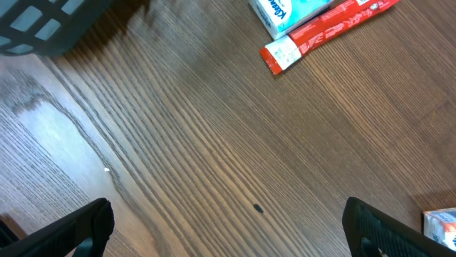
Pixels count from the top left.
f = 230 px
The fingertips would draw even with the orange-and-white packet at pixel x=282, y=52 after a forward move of 181 mm.
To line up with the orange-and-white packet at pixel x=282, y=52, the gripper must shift right.
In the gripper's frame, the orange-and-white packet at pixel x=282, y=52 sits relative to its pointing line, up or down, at 38 mm up.
